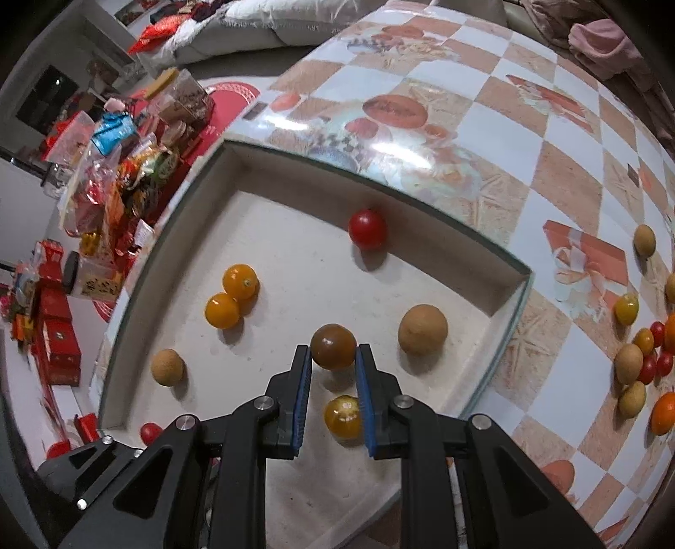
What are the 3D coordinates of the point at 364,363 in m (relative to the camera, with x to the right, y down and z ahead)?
(0.014, 0.031, 0.103)

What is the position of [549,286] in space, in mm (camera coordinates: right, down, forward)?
(132, -1, 116)

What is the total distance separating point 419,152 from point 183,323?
0.684ft

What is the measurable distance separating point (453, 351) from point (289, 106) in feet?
0.768

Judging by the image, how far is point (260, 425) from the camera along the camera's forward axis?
70 millimetres

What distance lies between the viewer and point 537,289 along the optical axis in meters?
0.118

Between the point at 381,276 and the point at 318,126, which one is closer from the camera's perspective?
the point at 381,276

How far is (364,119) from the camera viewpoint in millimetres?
168

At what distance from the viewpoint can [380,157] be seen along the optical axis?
0.159 m

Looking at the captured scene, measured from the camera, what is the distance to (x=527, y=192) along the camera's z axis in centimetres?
12.8

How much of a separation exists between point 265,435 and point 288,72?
31.5 centimetres

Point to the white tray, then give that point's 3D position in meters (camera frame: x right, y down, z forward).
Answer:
(498, 295), at (0.092, 0.004, 0.122)

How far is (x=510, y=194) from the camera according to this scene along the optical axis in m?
0.131

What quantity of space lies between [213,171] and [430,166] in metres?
0.153

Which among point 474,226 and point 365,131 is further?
point 365,131

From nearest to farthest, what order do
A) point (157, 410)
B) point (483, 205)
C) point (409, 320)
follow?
point (409, 320) → point (483, 205) → point (157, 410)

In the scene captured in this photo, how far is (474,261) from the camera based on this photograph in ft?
0.390

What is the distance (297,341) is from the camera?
0.146 meters
